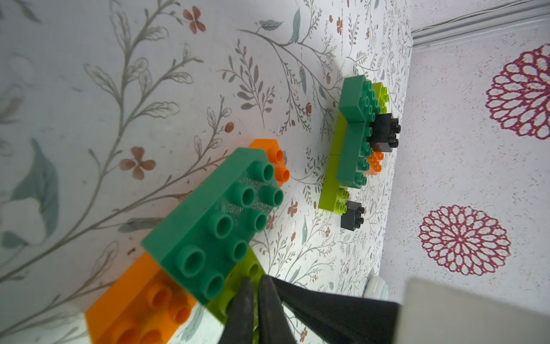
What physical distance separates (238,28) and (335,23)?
0.457 ft

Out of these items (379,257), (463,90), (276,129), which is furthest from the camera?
(463,90)

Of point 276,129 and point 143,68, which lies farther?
point 276,129

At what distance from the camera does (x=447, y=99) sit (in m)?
0.623

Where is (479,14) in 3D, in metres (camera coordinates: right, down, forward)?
(0.534, -0.387, 0.573)

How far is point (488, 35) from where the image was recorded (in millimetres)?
582

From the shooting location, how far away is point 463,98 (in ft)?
1.976

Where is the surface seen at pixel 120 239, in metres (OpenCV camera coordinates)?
(-0.068, 0.027, 0.082)

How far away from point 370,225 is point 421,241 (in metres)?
0.326

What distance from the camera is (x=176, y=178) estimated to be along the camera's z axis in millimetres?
98

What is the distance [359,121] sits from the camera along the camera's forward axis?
0.225 m

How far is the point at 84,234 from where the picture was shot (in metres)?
0.072

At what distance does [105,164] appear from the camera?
0.075 m

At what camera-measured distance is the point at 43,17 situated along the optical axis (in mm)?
59

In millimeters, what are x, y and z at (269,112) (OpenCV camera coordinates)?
(-5, -41, 147)

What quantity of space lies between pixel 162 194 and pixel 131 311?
0.147 ft

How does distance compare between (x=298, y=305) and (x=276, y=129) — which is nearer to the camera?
(x=298, y=305)

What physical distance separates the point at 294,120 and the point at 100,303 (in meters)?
0.158

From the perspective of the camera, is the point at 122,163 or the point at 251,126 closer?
the point at 122,163

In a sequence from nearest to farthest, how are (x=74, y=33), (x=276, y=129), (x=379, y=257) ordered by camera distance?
(x=74, y=33), (x=276, y=129), (x=379, y=257)

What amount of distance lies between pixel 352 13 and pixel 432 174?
22.27 inches

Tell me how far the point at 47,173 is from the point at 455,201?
0.788 m

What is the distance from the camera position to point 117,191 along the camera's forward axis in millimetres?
79
